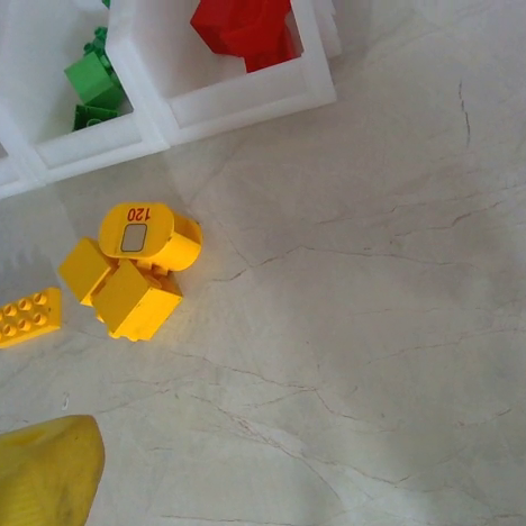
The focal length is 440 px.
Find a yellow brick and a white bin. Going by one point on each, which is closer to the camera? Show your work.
Yellow brick: at (29, 317), depth ≈ 33.4 cm
White bin: at (197, 92), depth ≈ 27.2 cm
Comparison: 27.2 < 33.4
Closer to the camera: white bin
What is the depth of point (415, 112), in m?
0.267
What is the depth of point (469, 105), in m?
0.256
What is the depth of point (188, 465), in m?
0.264
